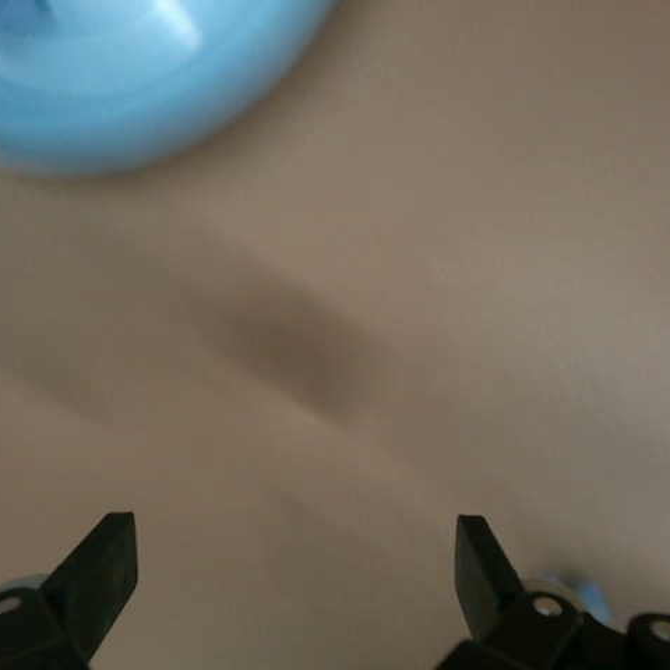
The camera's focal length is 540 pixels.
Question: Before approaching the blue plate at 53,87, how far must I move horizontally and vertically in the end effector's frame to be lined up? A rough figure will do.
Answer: 8 cm to the left, 14 cm up.

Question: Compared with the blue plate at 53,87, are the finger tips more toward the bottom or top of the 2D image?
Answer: Bottom.

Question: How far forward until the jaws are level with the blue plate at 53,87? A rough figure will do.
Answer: Approximately 3 cm.

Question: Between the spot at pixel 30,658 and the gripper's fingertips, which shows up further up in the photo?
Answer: The gripper's fingertips.

